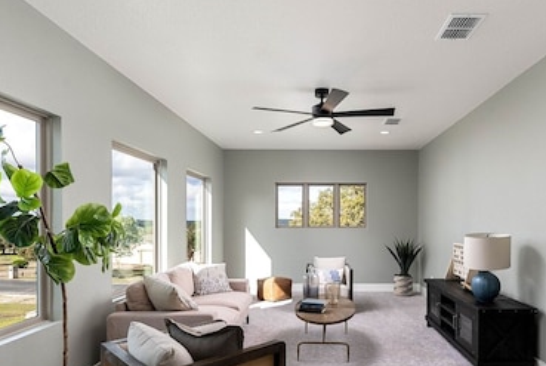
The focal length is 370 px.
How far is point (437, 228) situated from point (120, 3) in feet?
17.4

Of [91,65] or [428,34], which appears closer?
[428,34]

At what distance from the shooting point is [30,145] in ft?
9.98

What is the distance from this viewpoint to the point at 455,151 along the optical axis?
5235 millimetres

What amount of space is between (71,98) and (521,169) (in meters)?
4.04

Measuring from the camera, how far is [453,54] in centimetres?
317

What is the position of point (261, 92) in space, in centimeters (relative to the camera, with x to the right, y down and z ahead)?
(-9, -95, 426)

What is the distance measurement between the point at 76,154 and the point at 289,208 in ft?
15.3

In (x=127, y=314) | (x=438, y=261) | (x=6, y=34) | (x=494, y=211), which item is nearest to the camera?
(x=6, y=34)

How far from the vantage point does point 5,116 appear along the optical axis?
2849 mm

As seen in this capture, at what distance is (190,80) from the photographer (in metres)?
4.06

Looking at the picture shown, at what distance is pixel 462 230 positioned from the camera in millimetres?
4822

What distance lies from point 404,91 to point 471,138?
1360 millimetres

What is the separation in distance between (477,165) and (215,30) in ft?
11.4

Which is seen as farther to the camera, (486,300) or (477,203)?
(477,203)

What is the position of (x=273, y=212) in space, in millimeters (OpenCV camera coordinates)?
(55, 636, 7373)

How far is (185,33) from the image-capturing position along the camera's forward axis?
308 centimetres

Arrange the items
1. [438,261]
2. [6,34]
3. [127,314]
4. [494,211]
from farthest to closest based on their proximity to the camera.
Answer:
[438,261] → [494,211] → [127,314] → [6,34]

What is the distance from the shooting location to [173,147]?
5.18 meters

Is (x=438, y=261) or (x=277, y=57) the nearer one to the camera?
(x=277, y=57)

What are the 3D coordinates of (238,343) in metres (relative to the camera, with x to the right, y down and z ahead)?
(-0.18, 0.90, 2.00)

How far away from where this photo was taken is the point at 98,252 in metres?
2.46

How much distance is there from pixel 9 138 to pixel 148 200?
1.99 metres
